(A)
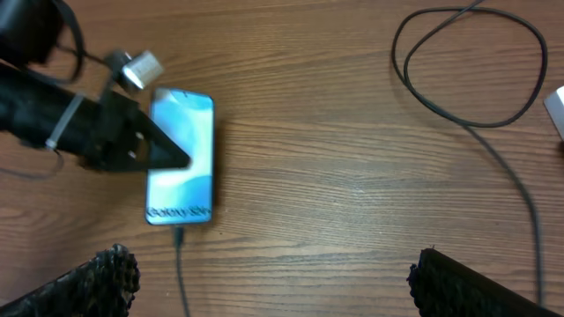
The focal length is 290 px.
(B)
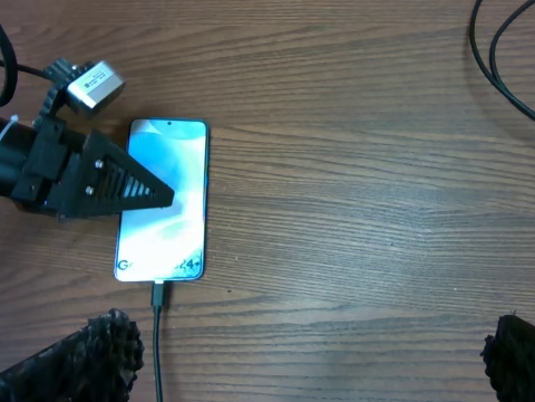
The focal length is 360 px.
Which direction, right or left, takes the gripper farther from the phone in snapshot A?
right

